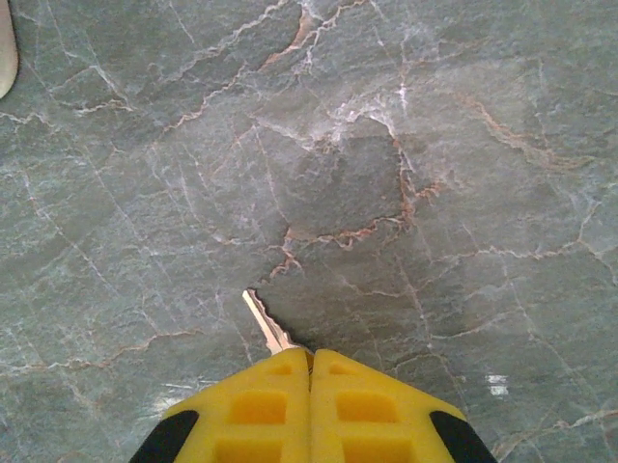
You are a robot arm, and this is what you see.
point x=475, y=313 z-depth: 9.1 cm.
point x=483, y=208 depth: 8.8 cm.
point x=48, y=353 / the small thin brownish metal key at x=266, y=323 distance: 6.6 cm.
the small thin brownish metal key at x=266, y=323 camera range: 9.8 cm.
point x=231, y=338 camera range: 10.0 cm.
point x=48, y=353 distance from lens: 10.7 cm.
